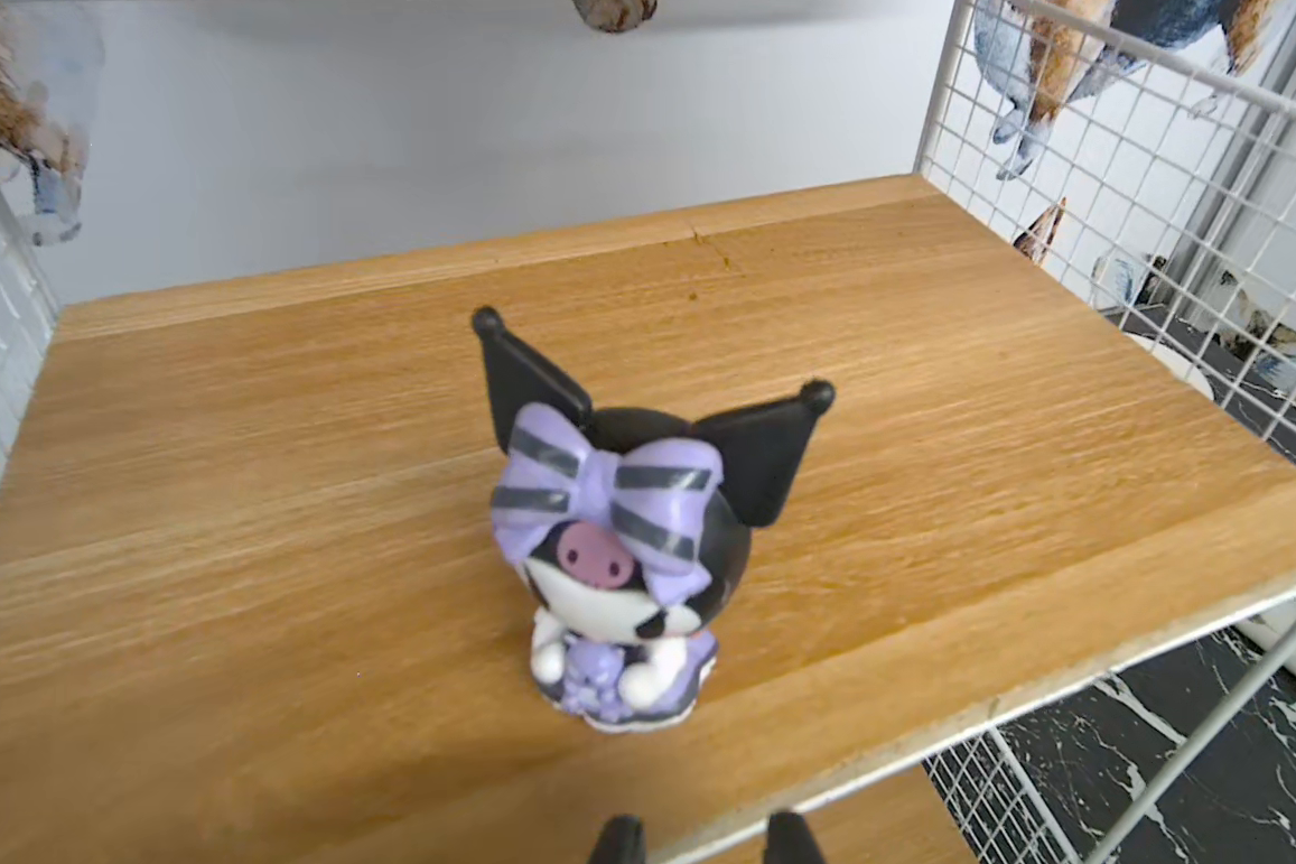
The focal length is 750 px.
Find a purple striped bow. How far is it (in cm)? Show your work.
Pixel: (640, 493)
Edge pixels: (500, 480), (701, 528)
Apparent span = √((701 − 500)² + (528 − 480)²) = 207 px
Physical span ≈ 3.1 cm
Depth = focal length × physical span / apparent span = 750 × 3.1 / 207 = 11.2 cm
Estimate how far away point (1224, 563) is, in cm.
16.7
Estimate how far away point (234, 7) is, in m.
0.357
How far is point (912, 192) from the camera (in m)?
0.290
